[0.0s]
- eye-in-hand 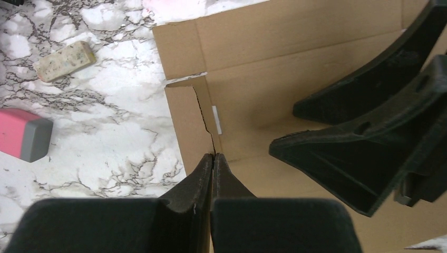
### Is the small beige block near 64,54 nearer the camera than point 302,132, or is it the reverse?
Point 302,132 sits closer.

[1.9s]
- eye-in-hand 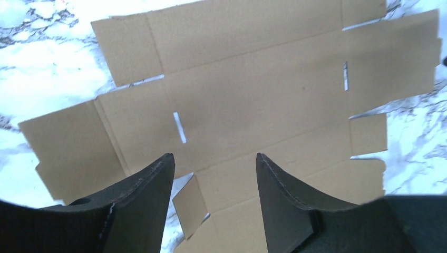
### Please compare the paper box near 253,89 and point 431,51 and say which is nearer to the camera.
Pretty sure it's the paper box near 253,89.

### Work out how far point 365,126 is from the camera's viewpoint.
Roughly 25.9 cm from the viewpoint.

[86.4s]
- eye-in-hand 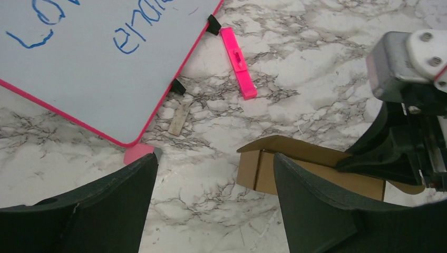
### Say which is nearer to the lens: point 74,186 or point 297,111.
point 74,186

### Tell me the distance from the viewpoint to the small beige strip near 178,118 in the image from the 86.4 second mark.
The depth is 39.5 cm.

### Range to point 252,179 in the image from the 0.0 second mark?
24.1 cm.

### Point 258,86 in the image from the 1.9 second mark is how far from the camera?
Roughly 21.1 cm.

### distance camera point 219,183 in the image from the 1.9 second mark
Depth: 22.6 cm.

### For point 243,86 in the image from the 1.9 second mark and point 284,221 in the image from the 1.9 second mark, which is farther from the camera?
My answer is point 243,86 in the image from the 1.9 second mark.

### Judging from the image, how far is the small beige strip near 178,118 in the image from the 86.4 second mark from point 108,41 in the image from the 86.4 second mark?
Looks like 15.5 cm.

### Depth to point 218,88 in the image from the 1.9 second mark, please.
It's 20.1 cm away.

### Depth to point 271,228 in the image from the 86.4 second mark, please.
37.8 cm or so.

